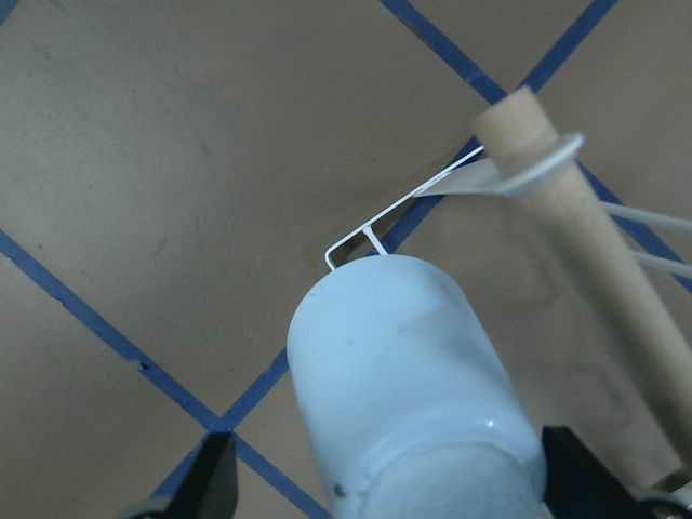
Operator: Determine the distance from the spot at pixel <675, 301> to the spot at pixel <524, 324>.
(A) 4.4 cm
(B) 2.4 cm
(C) 1.3 cm
(D) 8.3 cm
Robot: D
Operator: At what distance from the camera does the spot at pixel <431, 123> appear?
(A) 7.3 cm
(B) 14.0 cm
(C) 26.8 cm
Robot: C
Operator: Let me know the depth of the spot at pixel <318, 217>.
(A) 27.3 cm
(B) 16.2 cm
(C) 46.1 cm
Robot: A
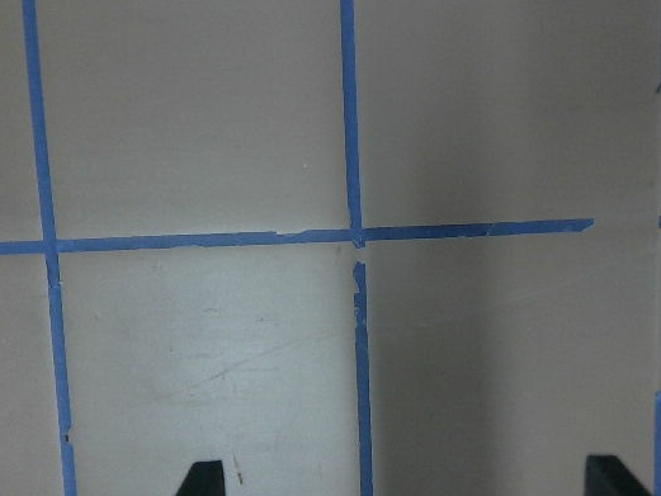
Operator: Determine the distance from the spot at pixel <562, 373> to the spot at pixel <281, 20>.
(A) 115.1 cm
(B) 19.5 cm
(C) 35.2 cm
(D) 63.7 cm
Robot: C
Operator: At what distance from the camera does the spot at pixel <215, 45> appear?
(A) 4.7 cm
(B) 45.3 cm
(C) 21.3 cm
(D) 10.0 cm
Robot: B
Operator: Let me know the depth of the spot at pixel <562, 373>.
(A) 46.2 cm
(B) 22.3 cm
Robot: A
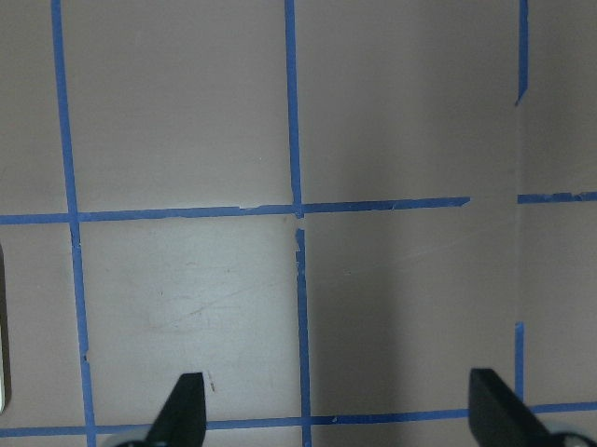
Operator: Determine the distance from the spot at pixel <340, 134> to the spot at pixel <488, 225>.
(A) 40.0 cm
(B) 18.8 cm
Robot: B
Operator: At what distance from the camera does the spot at pixel <340, 134> appear?
(A) 140.2 cm
(B) 26.1 cm
(C) 80.1 cm
(D) 45.7 cm
Robot: D
Operator: Let me know the depth of the spot at pixel <446, 238>.
(A) 90.5 cm
(B) 12.6 cm
(C) 46.9 cm
(D) 24.3 cm
Robot: C
